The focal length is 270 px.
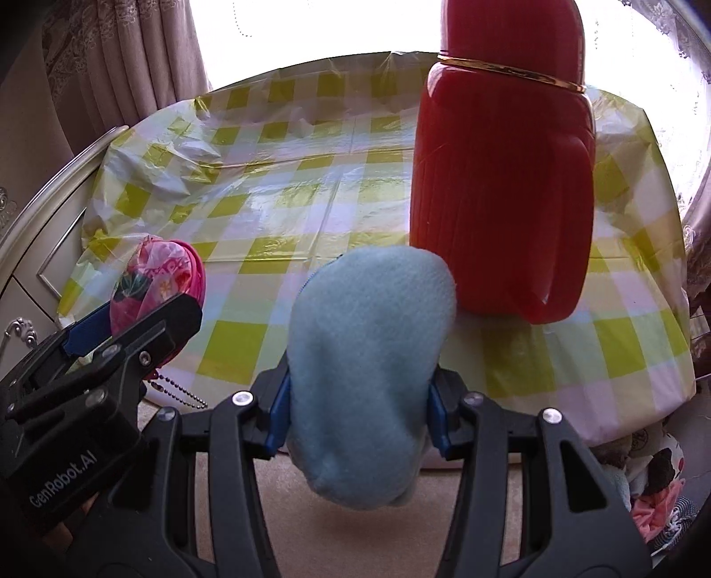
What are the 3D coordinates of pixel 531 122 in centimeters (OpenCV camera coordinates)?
(8.0, -7.2, 9.4)

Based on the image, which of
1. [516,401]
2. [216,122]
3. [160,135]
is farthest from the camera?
[216,122]

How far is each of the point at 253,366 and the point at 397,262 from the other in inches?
5.81

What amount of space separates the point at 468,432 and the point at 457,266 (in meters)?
0.12

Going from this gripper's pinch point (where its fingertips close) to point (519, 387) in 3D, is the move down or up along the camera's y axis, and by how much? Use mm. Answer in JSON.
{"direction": "down", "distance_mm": 39}

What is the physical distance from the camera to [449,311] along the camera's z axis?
0.11 m

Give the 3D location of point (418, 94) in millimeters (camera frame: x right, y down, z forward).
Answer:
(120, -367, 452)

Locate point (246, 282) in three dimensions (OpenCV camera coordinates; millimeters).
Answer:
(-110, 5, 252)

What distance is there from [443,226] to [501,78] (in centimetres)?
9.6

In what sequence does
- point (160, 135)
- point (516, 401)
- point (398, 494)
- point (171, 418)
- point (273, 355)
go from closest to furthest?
point (171, 418) < point (398, 494) < point (516, 401) < point (273, 355) < point (160, 135)

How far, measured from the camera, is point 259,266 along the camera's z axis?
0.868ft

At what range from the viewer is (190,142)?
17.29 inches

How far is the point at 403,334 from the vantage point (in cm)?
9.4

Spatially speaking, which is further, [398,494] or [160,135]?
[160,135]

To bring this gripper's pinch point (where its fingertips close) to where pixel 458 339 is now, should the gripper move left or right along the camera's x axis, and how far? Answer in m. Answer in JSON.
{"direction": "right", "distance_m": 0.071}

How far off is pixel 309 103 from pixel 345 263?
51.9cm

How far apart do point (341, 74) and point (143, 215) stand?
1.541 feet

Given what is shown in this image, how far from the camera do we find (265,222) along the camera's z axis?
0.32m

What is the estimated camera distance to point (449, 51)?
10.7cm

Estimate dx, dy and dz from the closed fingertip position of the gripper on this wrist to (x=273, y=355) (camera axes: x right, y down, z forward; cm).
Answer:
(-6.6, 2.3, 6.7)

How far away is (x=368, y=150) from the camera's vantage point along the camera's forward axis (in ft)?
1.37

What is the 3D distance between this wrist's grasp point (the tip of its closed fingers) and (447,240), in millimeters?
88

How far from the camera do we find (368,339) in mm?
93

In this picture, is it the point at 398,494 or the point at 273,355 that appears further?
the point at 273,355

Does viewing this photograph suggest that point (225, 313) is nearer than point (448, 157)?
No

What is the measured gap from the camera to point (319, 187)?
0.35m

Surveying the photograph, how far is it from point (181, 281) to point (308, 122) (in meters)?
0.50
